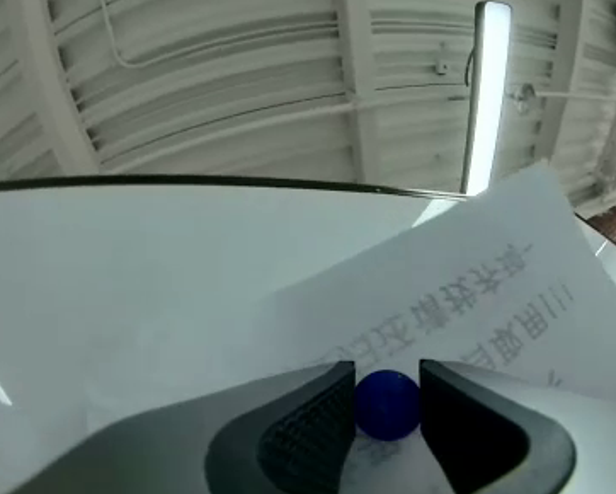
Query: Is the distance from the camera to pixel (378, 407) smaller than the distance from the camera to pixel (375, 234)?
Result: Yes
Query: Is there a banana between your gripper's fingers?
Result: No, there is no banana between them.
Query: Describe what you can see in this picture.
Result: A gripper's dark fingertips are around a round blue object in front of a white surface and a sheet of paper with writing on it, with a ribbed ceiling and a bright light above.
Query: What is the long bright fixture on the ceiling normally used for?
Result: Lighting the room
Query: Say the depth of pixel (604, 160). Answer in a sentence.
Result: The camera is 162 cm from pixel (604, 160).
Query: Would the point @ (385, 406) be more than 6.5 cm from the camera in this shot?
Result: Yes
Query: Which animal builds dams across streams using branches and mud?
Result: The beaver
